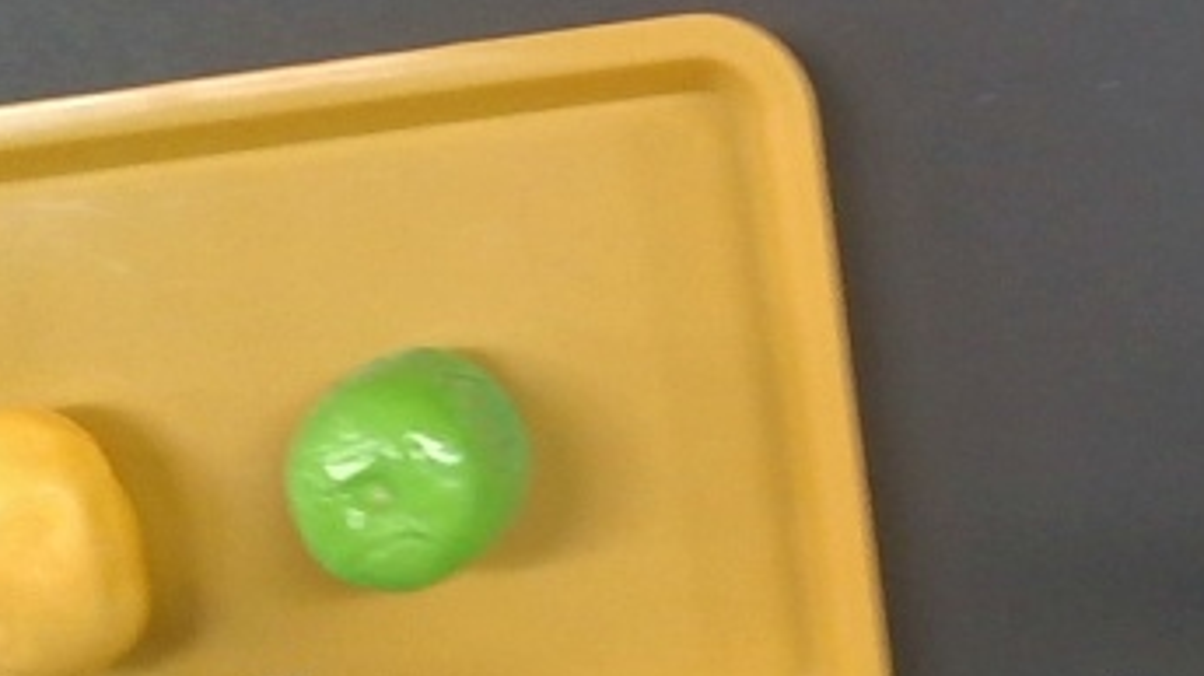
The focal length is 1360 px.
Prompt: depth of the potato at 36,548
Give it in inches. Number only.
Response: 16.0

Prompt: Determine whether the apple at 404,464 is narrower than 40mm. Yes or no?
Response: no

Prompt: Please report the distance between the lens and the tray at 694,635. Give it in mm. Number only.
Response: 476

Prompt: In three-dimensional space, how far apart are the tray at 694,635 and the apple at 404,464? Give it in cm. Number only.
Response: 13.1

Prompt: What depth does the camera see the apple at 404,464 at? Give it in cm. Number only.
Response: 40.4

